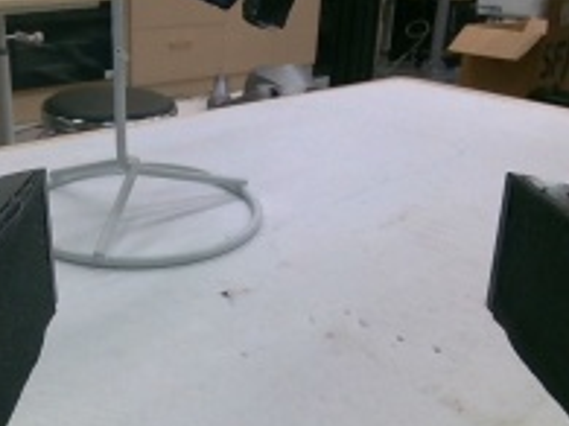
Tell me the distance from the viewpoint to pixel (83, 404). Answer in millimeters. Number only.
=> 208
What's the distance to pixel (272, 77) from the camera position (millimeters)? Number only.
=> 2633
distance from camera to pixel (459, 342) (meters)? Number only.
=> 0.261
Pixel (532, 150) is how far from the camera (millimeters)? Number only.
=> 518
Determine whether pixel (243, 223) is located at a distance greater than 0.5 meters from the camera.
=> No.
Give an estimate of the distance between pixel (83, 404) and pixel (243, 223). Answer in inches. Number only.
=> 6.3
